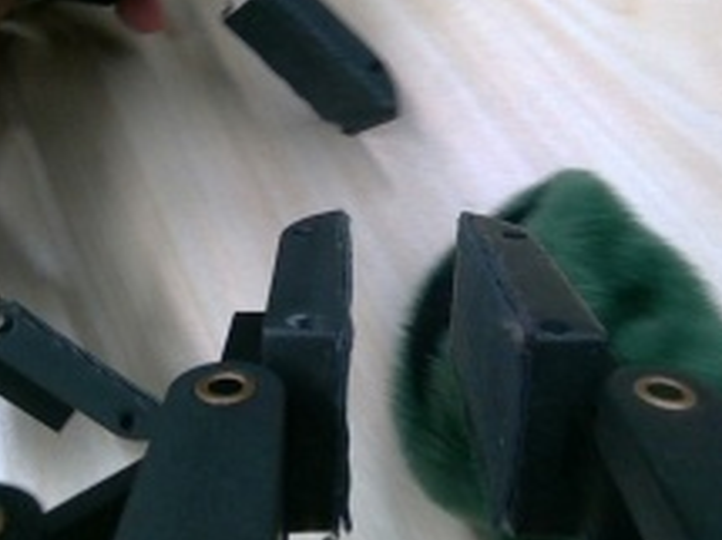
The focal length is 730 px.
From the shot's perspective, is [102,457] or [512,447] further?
[102,457]

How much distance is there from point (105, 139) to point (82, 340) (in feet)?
0.184

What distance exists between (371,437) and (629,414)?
90 mm

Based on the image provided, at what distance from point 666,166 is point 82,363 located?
0.132 m

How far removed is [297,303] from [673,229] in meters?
0.113

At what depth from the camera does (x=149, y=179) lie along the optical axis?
7.10 inches

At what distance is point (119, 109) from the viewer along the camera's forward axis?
191 mm

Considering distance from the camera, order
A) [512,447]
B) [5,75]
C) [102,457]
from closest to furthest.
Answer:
[512,447], [102,457], [5,75]

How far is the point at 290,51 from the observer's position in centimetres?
16.1

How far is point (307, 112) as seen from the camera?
185mm

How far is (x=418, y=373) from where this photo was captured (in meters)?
0.128

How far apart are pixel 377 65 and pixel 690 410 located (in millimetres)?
116

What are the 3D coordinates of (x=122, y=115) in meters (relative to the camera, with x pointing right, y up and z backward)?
(-0.064, 0.041, -0.190)

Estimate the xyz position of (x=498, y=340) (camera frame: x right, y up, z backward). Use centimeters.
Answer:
(1.4, -0.7, -7.8)

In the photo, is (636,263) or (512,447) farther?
(636,263)

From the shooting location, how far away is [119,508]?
64mm

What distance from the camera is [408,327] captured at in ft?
0.467

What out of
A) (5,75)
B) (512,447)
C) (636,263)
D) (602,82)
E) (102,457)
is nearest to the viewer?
(512,447)

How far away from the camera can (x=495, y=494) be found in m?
0.080

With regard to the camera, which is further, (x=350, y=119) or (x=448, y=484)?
(x=350, y=119)

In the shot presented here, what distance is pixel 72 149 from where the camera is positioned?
18.7cm

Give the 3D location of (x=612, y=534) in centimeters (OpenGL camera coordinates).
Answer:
(2.3, -2.4, -7.0)
